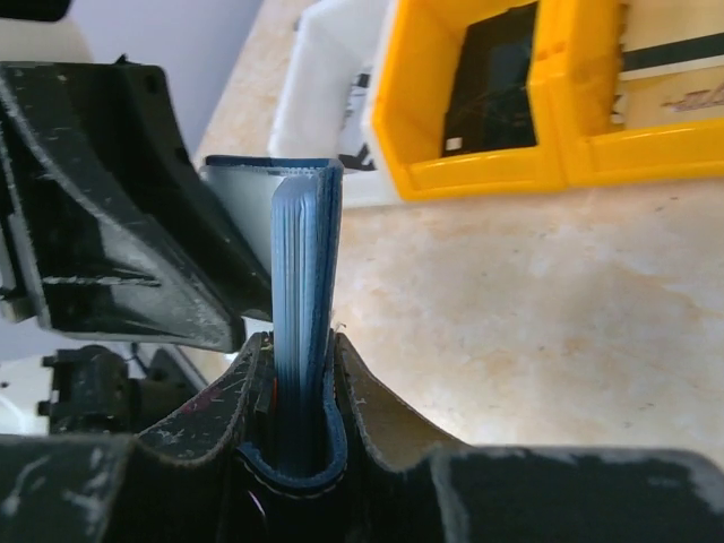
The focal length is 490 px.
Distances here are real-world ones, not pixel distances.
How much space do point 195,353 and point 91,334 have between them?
1.310 feet

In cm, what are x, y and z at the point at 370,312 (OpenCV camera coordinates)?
(0.6, 3.4, 40.5)

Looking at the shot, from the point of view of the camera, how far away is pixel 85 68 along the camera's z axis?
179 millimetres

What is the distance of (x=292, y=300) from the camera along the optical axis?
10.4 cm

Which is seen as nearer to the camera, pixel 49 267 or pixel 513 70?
pixel 49 267

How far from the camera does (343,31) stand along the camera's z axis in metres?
0.442

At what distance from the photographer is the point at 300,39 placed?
0.442 m

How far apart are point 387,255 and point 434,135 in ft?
0.333

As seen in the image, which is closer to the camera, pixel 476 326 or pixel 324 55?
pixel 476 326

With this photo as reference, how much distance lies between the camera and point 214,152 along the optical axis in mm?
659

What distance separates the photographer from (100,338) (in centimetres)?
17.8

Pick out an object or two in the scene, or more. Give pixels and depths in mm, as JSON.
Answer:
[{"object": "black block", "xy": [497, 79], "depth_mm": 374}]

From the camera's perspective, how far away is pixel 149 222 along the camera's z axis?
0.168 meters

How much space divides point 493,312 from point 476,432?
7.9 centimetres

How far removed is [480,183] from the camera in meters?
0.331

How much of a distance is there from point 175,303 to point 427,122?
271mm

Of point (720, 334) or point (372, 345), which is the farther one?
point (372, 345)

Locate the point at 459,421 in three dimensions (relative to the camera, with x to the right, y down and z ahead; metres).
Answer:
(0.064, 0.099, 0.330)
